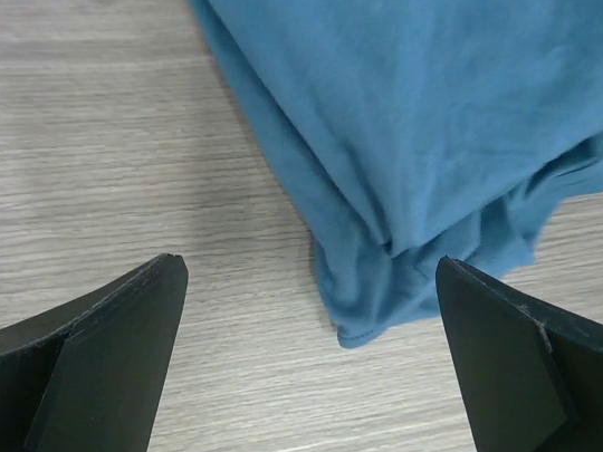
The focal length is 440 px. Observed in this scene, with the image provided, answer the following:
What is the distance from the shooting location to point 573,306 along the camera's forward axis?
24.1cm

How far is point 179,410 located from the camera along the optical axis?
215 mm

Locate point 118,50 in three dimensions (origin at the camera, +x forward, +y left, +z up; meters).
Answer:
(0.180, 0.075, 0.072)

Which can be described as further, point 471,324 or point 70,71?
point 70,71

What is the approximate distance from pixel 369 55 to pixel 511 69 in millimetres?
62

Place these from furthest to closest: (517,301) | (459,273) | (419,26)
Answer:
(419,26), (459,273), (517,301)

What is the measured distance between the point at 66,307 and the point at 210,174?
104 mm

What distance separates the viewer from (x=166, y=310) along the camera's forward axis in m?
0.135

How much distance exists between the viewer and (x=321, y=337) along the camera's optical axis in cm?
21.9

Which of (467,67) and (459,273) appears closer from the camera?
(459,273)

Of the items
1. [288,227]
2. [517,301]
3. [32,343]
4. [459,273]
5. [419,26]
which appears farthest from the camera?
[288,227]

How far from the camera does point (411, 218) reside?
0.598ft

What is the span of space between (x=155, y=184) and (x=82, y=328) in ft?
0.372

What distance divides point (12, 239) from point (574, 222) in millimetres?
273

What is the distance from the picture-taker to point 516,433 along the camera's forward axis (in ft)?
0.302

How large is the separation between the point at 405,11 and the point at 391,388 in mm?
182

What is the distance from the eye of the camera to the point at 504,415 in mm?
98

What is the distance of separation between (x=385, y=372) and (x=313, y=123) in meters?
0.137

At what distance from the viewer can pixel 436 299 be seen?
7.77 inches

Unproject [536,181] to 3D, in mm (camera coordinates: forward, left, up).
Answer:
(199, -110, 21)

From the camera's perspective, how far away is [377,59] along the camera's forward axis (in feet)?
0.557

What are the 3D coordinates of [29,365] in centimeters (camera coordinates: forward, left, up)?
(7.2, 4.3, -2.2)

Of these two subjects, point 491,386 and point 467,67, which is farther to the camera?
point 467,67
